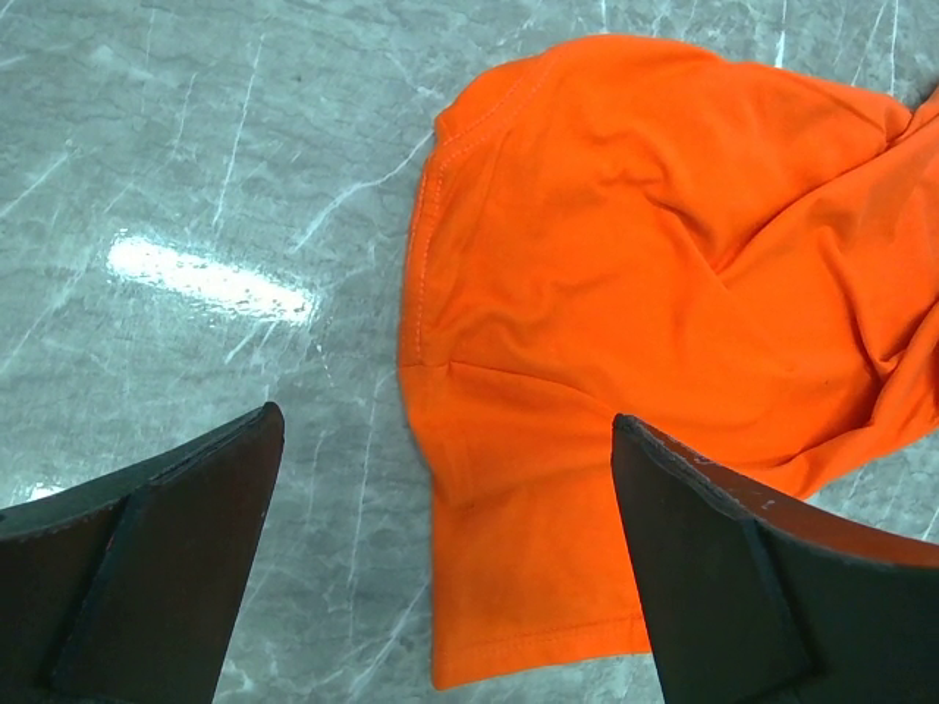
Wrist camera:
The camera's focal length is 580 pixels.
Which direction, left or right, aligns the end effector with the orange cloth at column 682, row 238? Right.
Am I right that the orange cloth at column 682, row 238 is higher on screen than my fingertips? Yes.
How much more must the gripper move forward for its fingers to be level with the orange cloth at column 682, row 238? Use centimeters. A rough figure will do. 17 centimeters.
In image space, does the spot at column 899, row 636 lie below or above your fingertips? Below.
